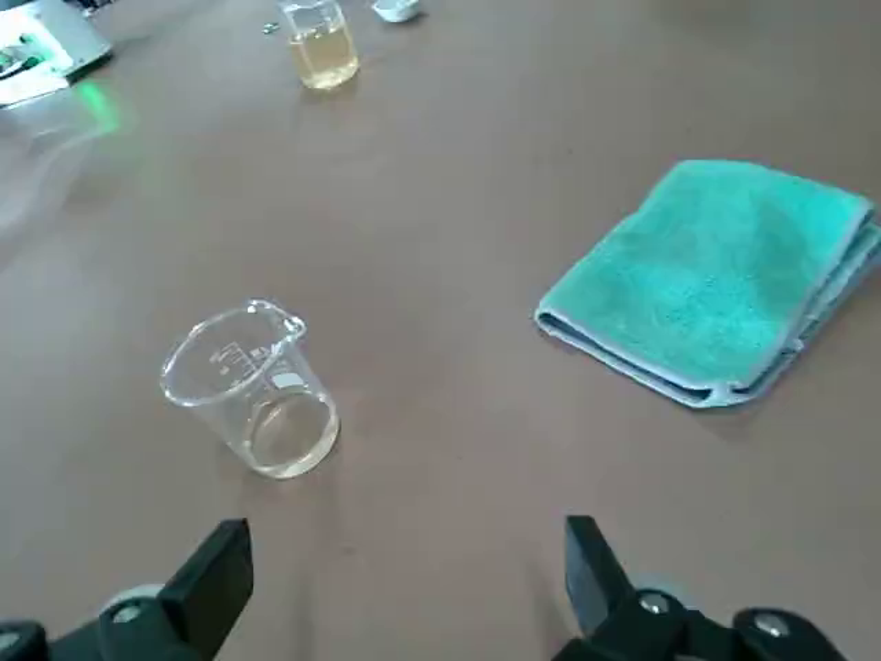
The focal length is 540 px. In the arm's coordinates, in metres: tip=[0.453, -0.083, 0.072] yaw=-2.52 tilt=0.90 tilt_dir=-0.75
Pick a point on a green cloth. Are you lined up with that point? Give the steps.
Green cloth: at (695, 292)
Going straight down, the gripper lands at: (466, 598)
Offset right in the picture ≈ 0.124 m
Offset up in the picture ≈ 0.129 m
Picture right, in the arm's axes = (cos(yaw), sin(yaw)) = (cos(-2.52), sin(-2.52)) = (-0.813, -0.582)
Picture up, in the arm's axes = (-sin(yaw), cos(yaw)) = (0.582, -0.813)
Move = offset right × picture right + offset up × picture up = 0.124 × (-0.813, -0.582) + 0.129 × (0.582, -0.813) = (-0.026, -0.177) m
Goal = tip + move = (0.453, -0.083) + (-0.026, -0.177) = (0.427, -0.260) m
Distance to move = √((-0.026)² + (-0.177)²) = 0.179 m
Lined up (within 0.02 m)? 0.179 ≥ 0.02, so no
